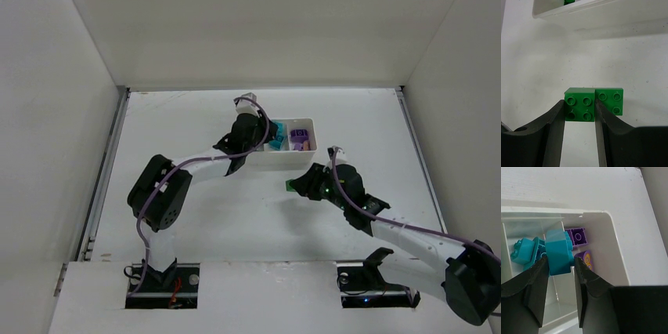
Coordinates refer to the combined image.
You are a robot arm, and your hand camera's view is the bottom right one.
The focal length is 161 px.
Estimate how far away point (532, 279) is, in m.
0.09
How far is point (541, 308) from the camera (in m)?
0.12
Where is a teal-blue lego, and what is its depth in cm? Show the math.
Pixel: (559, 251)
Edge pixels: (546, 253), (572, 249)
Apparent span = sqrt((572 - 546)^2 + (253 - 249)^2) = 26 px
Actual span: about 2.4 cm
Depth = focal length * actual span / apparent span = 161 * 2.4 / 26 = 14.9 cm
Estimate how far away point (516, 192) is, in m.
0.29
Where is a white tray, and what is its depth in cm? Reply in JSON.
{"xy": [617, 249], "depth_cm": 27.2}
